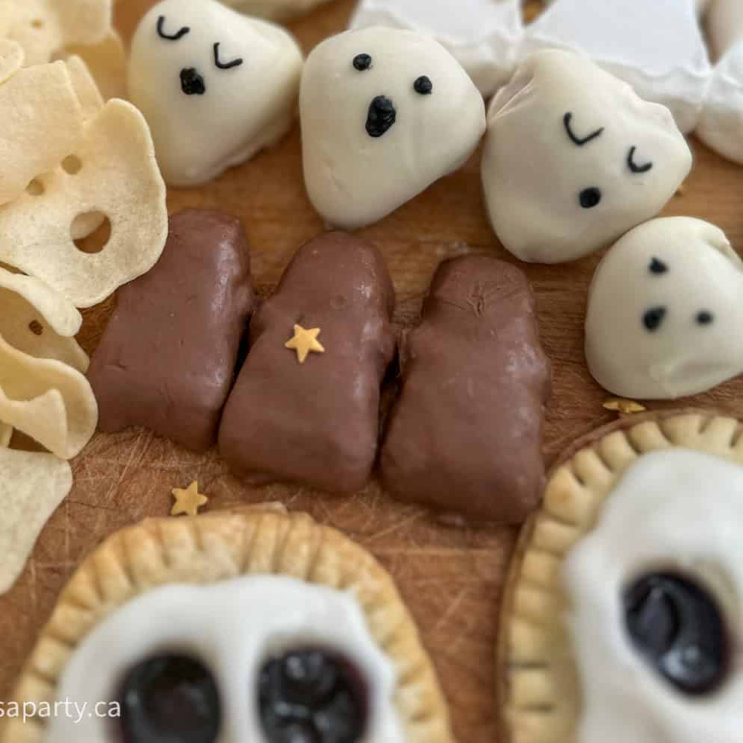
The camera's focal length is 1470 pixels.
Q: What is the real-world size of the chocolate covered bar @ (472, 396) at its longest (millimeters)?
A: roughly 49 mm
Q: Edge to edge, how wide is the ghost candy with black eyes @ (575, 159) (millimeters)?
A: roughly 37 mm
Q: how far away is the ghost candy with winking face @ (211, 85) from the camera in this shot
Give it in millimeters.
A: roughly 302 mm
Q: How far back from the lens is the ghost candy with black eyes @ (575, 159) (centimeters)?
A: roughly 28.2 cm
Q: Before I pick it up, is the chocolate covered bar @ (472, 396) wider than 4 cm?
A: no
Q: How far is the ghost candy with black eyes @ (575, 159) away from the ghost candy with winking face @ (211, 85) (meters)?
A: roughly 0.075 m
